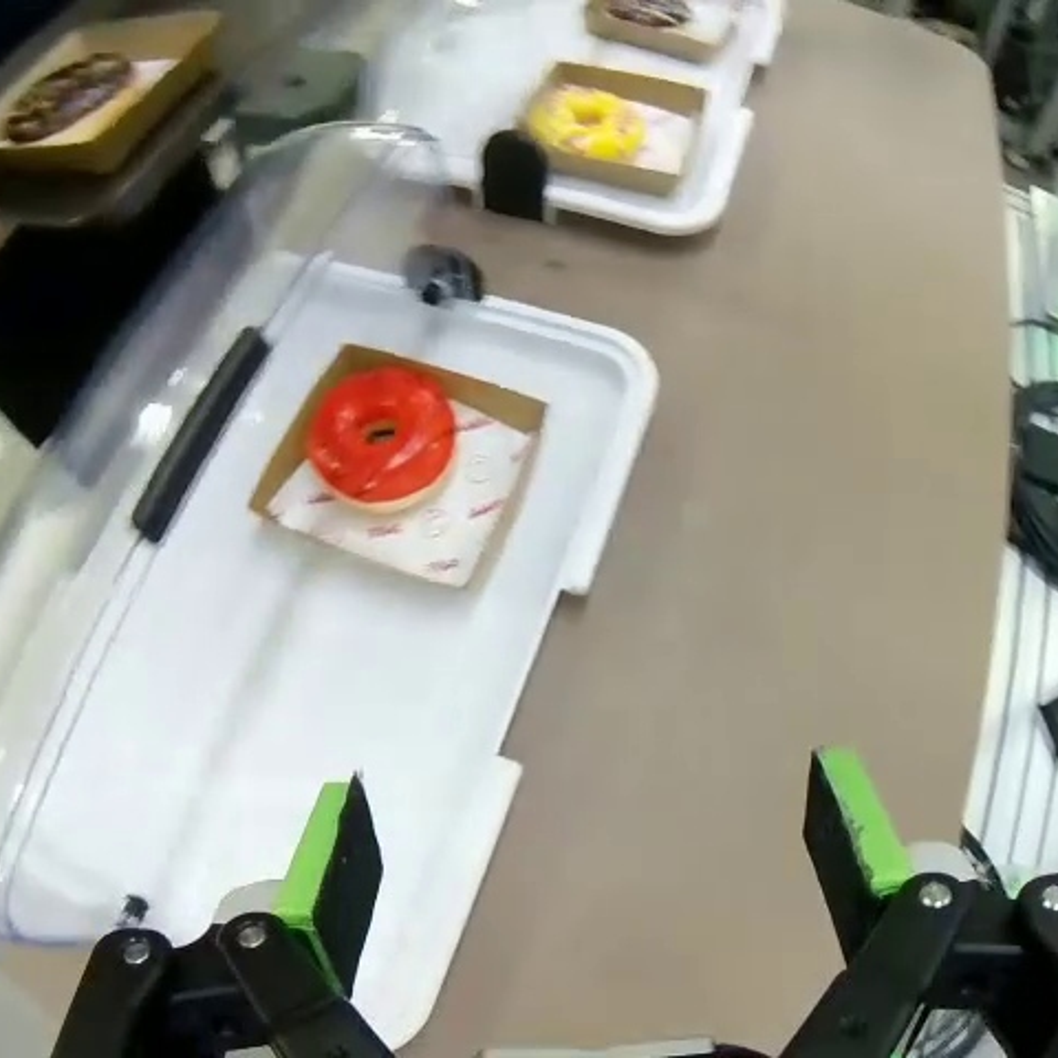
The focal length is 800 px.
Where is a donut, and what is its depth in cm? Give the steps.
Location: (382, 430)
Edge pixels: (307, 439), (455, 439)
Size in the image = 455 - 307 = 148 px
Actual size ≈ 8.9 cm
Depth = focal length × actual size / size in the image = 800 × 8.9 / 148 = 48.1 cm
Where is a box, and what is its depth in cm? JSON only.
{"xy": [675, 98], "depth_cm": 62.4}
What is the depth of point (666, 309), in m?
0.549
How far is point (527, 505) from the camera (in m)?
0.473
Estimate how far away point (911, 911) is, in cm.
8.7
